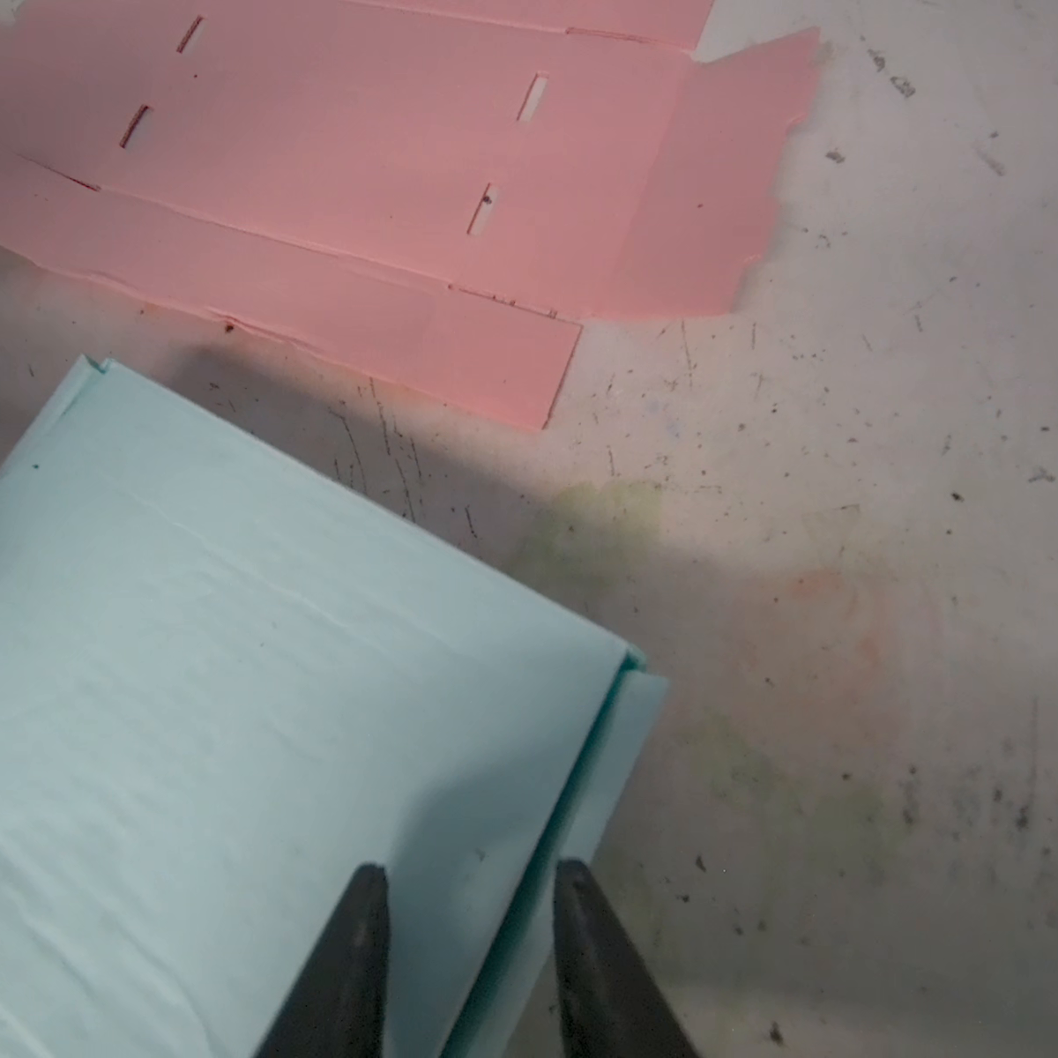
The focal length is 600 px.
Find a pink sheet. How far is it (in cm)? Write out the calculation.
Position in the image: (471, 148)
Edges: (28, 160), (778, 160)
Apparent span = 778 - 28 = 750 px
True span ≈ 27.6 cm
Distance from the camera = focal length * true span / apparent span = 600 * 27.6 / 750 = 22.1 cm
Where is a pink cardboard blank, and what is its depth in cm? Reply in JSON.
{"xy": [424, 336], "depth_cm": 18.7}
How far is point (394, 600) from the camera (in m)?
0.120
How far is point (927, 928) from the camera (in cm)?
13.1
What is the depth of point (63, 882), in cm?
10.2
